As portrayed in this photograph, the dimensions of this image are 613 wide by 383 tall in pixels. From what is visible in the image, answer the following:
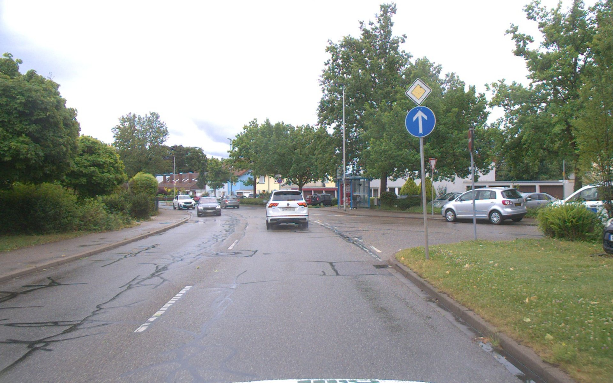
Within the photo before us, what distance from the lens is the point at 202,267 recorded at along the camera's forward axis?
10.7 metres

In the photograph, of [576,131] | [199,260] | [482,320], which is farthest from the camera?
[576,131]

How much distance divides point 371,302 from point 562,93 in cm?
2196

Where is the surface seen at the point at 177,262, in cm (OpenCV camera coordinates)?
(-304, 161, 1173)

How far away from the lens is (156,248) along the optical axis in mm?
15244

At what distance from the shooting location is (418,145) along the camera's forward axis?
32230mm

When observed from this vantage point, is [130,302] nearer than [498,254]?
Yes

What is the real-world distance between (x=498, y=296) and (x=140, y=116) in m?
70.1

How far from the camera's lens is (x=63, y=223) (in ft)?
62.1

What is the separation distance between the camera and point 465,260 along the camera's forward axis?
9288 mm

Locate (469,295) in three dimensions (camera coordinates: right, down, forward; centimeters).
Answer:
(207, 133, 675)

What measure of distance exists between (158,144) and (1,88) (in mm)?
57163

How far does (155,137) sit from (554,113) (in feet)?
187

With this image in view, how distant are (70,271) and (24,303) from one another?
11.6ft

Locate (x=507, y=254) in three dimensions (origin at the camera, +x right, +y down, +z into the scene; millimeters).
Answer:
(3878, 1247, 10211)

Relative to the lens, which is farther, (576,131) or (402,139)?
(402,139)

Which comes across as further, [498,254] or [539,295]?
[498,254]

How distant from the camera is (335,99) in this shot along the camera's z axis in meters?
41.7

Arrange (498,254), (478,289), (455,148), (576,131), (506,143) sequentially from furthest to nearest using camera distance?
(455,148) → (506,143) → (576,131) → (498,254) → (478,289)

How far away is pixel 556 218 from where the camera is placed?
13513mm

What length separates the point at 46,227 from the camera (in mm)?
18486

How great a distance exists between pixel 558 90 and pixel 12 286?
24243mm

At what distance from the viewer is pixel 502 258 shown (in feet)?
31.9
